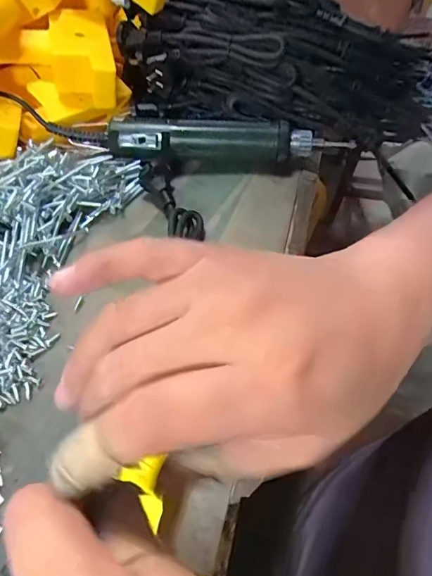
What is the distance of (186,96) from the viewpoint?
57.7 cm

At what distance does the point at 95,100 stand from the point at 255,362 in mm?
465

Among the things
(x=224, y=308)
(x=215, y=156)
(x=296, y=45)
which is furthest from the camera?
(x=296, y=45)

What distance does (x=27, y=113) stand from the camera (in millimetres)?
499

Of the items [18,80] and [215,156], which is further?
[18,80]

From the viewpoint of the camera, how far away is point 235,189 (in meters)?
0.49

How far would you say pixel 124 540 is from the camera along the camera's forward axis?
0.471 ft

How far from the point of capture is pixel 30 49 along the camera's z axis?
530 mm

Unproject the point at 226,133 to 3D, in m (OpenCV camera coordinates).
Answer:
(0.012, -0.166, 0.483)

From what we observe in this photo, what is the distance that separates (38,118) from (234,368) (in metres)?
0.46

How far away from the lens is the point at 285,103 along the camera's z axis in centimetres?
52.6

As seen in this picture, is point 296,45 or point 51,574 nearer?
point 51,574

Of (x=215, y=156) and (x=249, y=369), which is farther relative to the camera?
(x=215, y=156)

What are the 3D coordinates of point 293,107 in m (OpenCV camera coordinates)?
(0.091, -0.213, 0.532)

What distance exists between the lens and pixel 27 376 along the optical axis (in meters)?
0.34

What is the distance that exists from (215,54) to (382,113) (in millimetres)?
211

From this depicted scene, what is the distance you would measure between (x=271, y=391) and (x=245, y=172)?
39.2cm

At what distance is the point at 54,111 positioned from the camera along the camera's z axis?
0.52m

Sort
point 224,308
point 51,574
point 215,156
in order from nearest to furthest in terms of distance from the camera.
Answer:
point 51,574, point 224,308, point 215,156

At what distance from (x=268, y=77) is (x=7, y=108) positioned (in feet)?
0.95

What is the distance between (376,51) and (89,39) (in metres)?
0.38

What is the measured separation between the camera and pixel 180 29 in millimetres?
538

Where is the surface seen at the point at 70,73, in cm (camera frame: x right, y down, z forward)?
(-16.5, -24.4, 51.3)
